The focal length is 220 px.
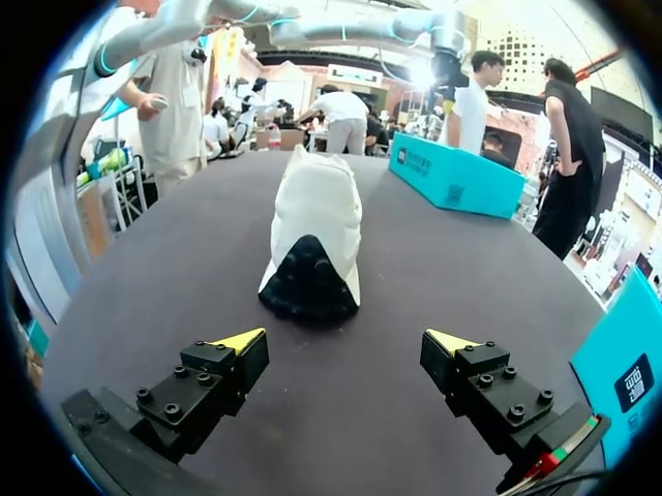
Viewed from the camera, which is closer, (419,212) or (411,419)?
(411,419)

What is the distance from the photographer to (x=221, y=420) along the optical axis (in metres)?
0.093

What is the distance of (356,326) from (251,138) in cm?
398.0

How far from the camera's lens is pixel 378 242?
29.7 centimetres

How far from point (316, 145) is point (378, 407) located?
2.726 metres

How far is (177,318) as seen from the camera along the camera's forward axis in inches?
5.82

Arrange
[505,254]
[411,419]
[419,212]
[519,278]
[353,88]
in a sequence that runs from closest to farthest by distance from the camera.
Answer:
1. [411,419]
2. [519,278]
3. [505,254]
4. [419,212]
5. [353,88]

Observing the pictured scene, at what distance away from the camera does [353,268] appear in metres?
0.189

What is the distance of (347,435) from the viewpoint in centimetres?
10.2

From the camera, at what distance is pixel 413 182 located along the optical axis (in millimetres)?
563

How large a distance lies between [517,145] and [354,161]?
564.0 centimetres

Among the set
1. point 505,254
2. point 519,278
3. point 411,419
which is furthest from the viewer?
point 505,254

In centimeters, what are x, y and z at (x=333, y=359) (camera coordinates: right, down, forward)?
(-0.9, 7.9, 15.0)

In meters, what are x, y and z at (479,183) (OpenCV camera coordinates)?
(0.319, -0.170, 0.432)

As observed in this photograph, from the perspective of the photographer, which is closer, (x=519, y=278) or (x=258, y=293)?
(x=258, y=293)

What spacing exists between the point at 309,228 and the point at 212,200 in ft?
1.098

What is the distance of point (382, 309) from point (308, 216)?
114 millimetres

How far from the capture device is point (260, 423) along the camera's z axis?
0.100 m

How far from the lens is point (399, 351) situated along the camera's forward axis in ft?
0.529

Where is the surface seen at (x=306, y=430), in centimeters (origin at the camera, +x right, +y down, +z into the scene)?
(-2.5, 11.1, 10.2)

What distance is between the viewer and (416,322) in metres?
0.188

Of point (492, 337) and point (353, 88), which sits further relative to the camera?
point (353, 88)

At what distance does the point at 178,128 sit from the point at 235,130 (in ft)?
8.485
